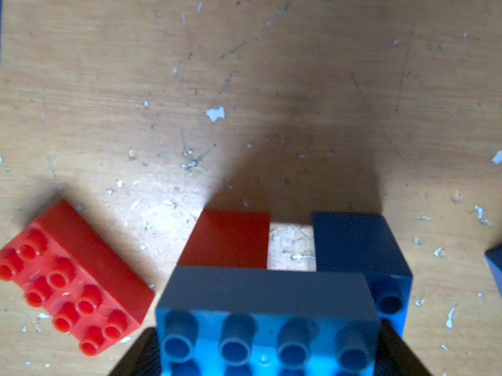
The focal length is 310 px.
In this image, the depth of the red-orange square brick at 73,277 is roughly 5.2 inches.
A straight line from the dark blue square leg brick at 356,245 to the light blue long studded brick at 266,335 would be 2.0 inches long.
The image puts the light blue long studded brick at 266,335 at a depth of 3.1 inches.
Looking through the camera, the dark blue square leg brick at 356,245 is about 4.5 inches away.
